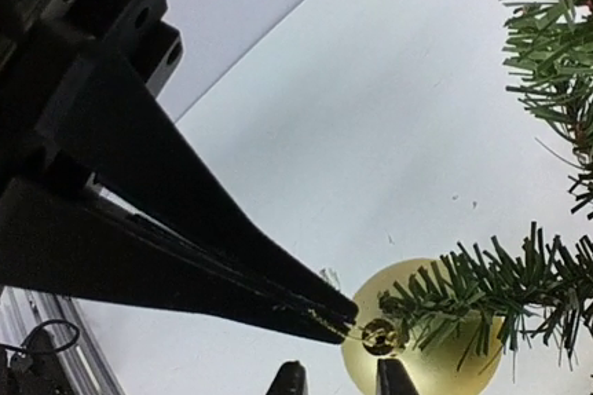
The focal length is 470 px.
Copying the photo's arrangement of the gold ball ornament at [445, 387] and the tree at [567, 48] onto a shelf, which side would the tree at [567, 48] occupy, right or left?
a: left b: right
b: right
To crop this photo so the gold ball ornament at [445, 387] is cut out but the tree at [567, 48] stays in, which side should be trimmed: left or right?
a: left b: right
a: left
